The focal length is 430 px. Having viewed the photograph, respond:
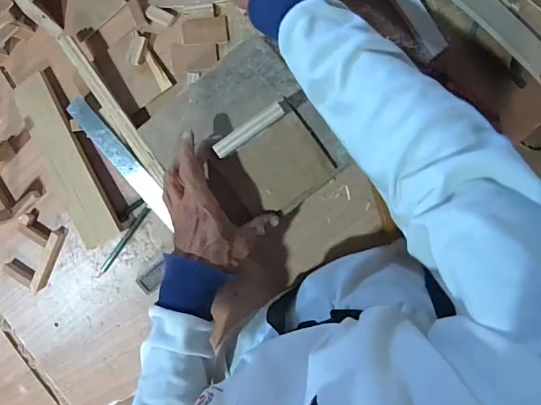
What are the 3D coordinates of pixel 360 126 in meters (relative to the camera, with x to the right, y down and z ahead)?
(0.073, -0.061, 0.336)

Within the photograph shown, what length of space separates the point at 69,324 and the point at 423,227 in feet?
1.660

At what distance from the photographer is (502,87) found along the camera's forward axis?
0.508 meters

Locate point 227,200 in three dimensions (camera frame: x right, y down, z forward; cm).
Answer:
(-4.8, -0.2, 47.7)

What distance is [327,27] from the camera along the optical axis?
1.132 feet

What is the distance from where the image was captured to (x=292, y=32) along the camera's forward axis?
35.4 centimetres

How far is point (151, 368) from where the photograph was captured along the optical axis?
1.346ft

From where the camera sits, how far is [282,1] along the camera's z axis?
0.377 m

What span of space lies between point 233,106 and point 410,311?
0.971 feet

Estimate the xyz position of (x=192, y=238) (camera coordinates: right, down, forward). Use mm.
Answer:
(-79, 37, 432)

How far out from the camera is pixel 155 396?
0.381m

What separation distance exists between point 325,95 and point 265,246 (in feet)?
0.740

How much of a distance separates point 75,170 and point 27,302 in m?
0.228

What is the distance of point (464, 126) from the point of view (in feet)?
0.945

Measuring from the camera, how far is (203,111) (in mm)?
477

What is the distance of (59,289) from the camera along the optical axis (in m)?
0.548
